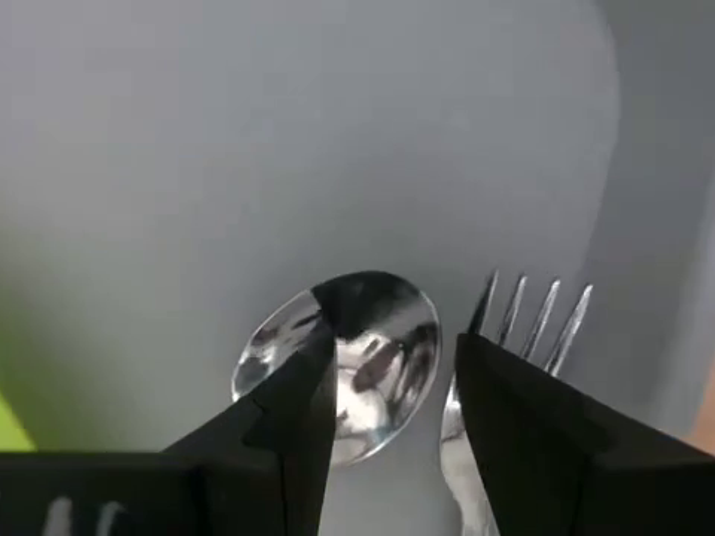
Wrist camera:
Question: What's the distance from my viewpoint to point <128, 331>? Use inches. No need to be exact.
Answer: roughly 5 in

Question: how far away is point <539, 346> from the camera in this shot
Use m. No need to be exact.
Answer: roughly 0.12 m

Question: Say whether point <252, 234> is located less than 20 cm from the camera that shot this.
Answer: yes

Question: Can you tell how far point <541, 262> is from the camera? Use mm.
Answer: roughly 116 mm

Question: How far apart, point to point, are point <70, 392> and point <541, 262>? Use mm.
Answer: roughly 126 mm

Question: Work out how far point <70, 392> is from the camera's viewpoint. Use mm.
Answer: roughly 127 mm

